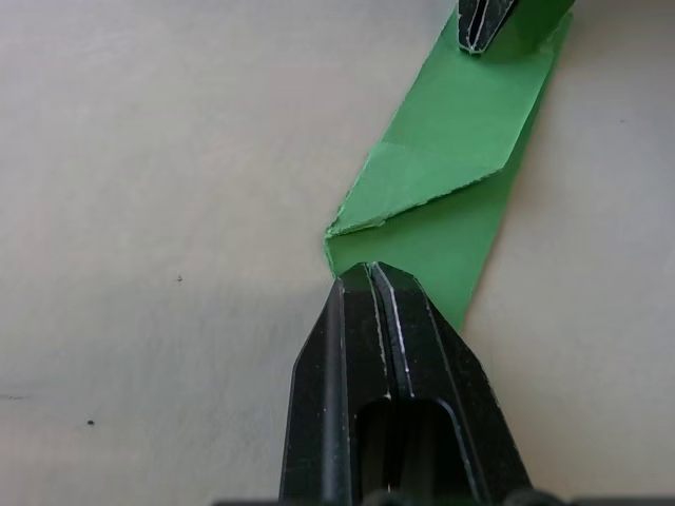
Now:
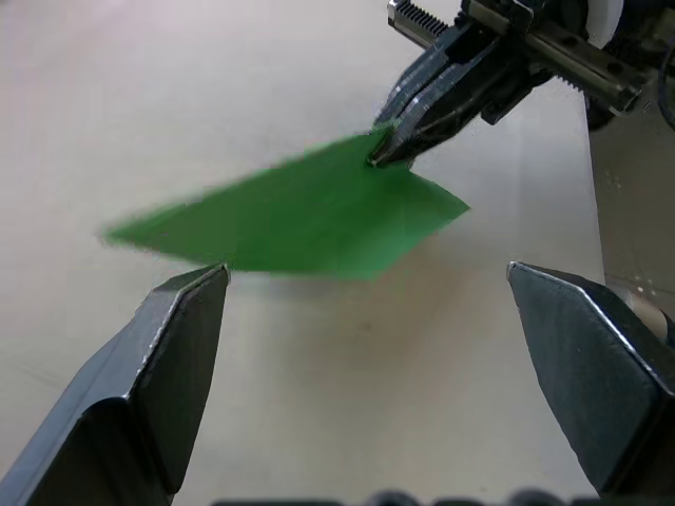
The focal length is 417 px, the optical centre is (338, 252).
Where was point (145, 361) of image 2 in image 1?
on the gripper
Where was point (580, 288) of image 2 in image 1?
on the gripper
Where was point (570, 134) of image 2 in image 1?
out of view
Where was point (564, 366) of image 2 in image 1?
on the gripper
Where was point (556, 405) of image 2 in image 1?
on the gripper
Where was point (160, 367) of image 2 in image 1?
on the gripper
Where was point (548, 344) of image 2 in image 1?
on the gripper
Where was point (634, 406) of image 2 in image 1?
on the gripper
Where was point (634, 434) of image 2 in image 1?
on the gripper
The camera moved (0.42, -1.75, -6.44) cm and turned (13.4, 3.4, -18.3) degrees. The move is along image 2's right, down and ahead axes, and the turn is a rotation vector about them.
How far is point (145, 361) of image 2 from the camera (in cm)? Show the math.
Match in image 1: it moves with the camera, so can't triangulate
Depth by eye ≈ 6.2 cm
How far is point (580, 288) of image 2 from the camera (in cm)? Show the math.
Match in image 1: it moves with the camera, so can't triangulate
Depth by eye ≈ 7.7 cm
